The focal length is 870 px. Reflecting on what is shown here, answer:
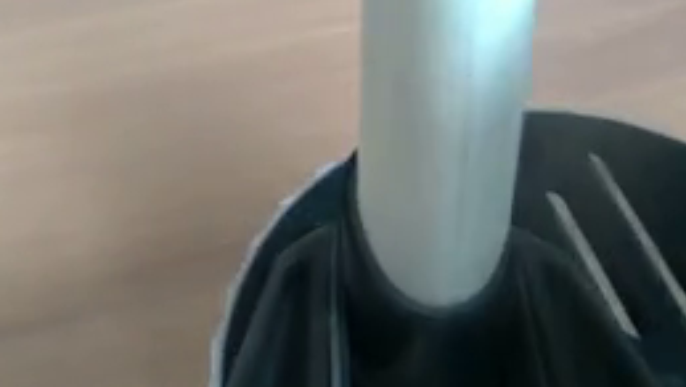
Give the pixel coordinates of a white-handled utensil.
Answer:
(441,38)

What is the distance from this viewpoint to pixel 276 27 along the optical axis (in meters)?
0.50

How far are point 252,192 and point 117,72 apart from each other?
4.23 inches

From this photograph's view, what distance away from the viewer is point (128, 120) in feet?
1.45

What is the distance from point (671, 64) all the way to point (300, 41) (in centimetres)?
21.6

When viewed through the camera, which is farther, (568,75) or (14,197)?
(568,75)

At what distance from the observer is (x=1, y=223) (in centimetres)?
39.1

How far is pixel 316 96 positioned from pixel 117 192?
11.8 cm

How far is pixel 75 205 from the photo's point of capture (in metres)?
0.40

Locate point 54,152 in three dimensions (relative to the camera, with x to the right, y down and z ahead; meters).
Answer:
(-0.139, -0.019, 0.423)

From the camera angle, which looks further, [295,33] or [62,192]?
[295,33]

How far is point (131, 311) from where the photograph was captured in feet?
1.20

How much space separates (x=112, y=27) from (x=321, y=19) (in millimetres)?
117

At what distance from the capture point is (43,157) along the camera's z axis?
0.42 m

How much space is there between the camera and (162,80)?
46.5 centimetres

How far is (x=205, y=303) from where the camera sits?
37.2 centimetres

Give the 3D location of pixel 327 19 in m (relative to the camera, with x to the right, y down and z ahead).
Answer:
(-0.009, -0.098, 0.511)
